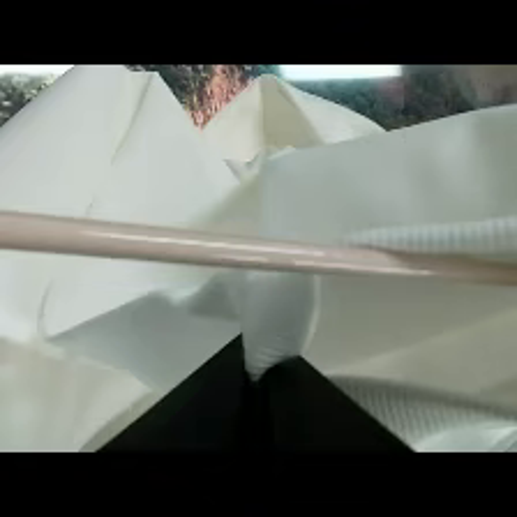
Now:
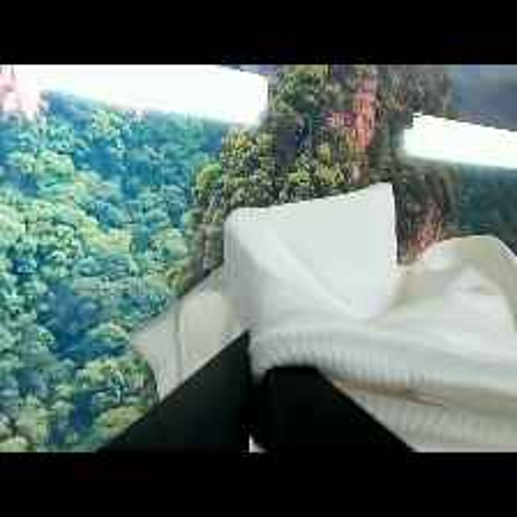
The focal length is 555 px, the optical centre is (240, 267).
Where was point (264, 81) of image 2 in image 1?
out of view
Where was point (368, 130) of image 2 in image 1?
out of view
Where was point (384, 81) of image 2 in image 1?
out of view
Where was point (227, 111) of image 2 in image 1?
out of view
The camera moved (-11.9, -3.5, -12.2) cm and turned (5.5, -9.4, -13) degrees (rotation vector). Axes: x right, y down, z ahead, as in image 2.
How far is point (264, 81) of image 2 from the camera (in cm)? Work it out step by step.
In image 1: out of view, so can't triangulate
Depth ≈ 38.9 cm
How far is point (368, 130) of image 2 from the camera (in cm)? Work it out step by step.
In image 1: out of view, so can't triangulate
Depth ≈ 43.4 cm
